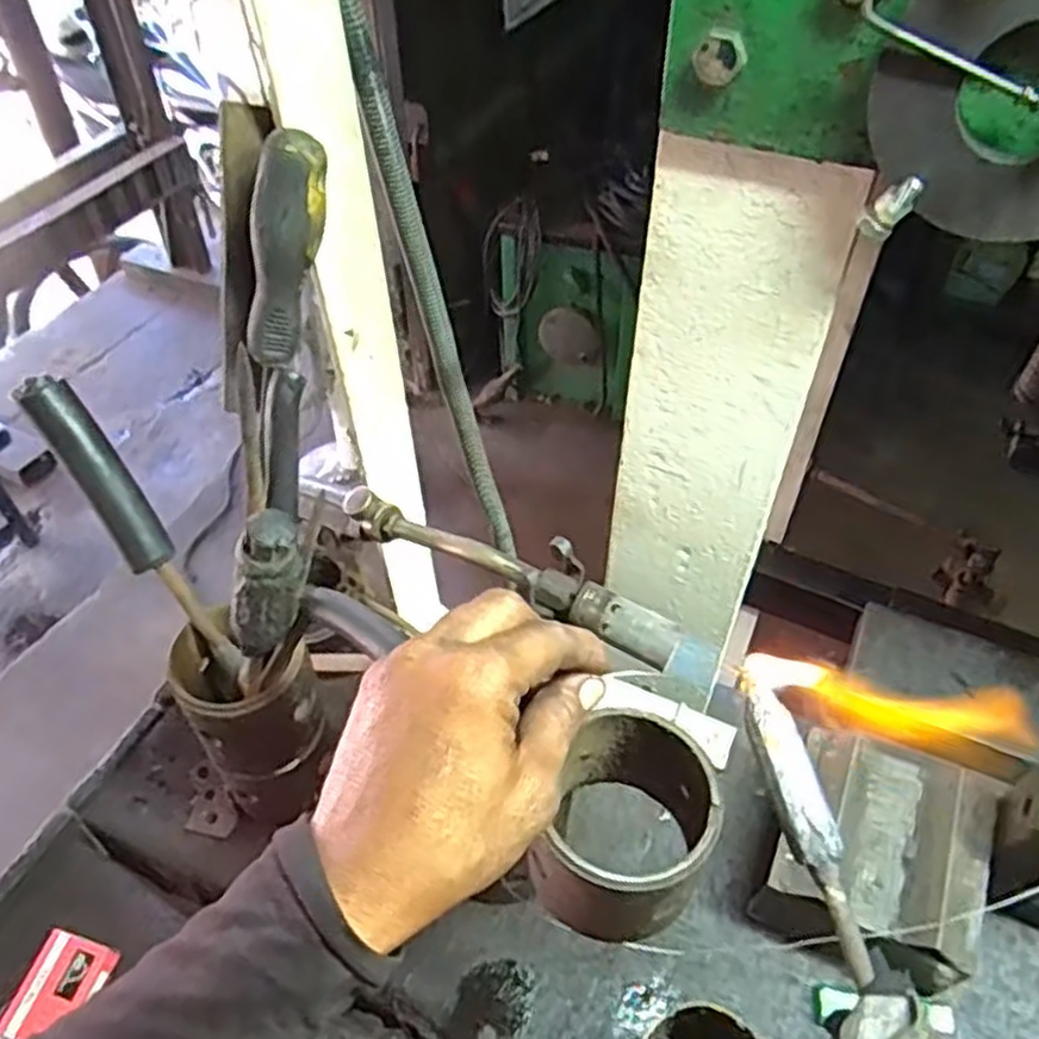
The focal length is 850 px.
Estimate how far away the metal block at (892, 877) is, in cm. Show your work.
Edge pixels: (774, 844), (981, 920)
Physical size ≈ 14.1 cm
Apparent size = √((981 - 774)² + (920 - 844)²) = 221 px
Distance from the camera = focal length · physical size / apparent size = 850 · 14.1 / 221 = 54.2 cm
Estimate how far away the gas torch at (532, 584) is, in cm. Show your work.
Edge pixels: (358, 486), (717, 660)
Physical size ≈ 21.2 cm
Apparent size = √((717 - 358)² + (660 - 486)²) = 399 px
Distance from the camera = focal length · physical size / apparent size = 850 · 21.2 / 399 = 45.2 cm
